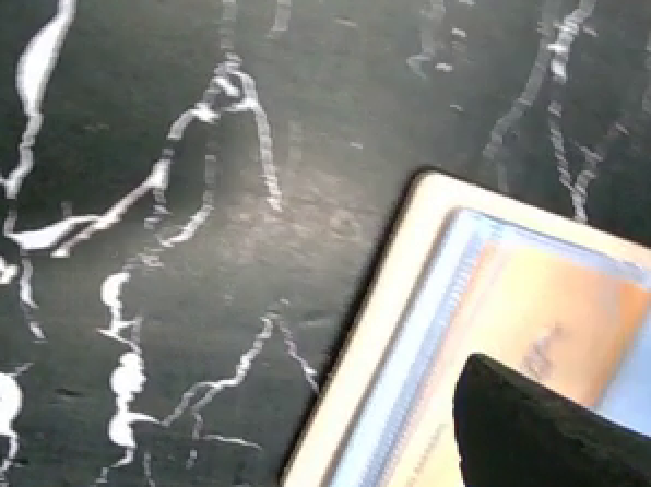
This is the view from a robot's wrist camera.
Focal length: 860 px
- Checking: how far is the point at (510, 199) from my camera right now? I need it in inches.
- 9.6 inches
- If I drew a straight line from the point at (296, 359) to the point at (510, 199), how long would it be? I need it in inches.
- 2.9 inches
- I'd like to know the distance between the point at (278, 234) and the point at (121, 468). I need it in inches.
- 3.2 inches
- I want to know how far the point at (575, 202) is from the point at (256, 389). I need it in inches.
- 4.1 inches
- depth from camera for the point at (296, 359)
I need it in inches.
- 9.5 inches
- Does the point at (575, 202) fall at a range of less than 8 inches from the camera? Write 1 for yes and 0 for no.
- 0
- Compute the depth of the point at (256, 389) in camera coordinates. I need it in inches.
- 9.5 inches
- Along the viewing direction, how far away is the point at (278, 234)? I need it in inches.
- 9.0 inches
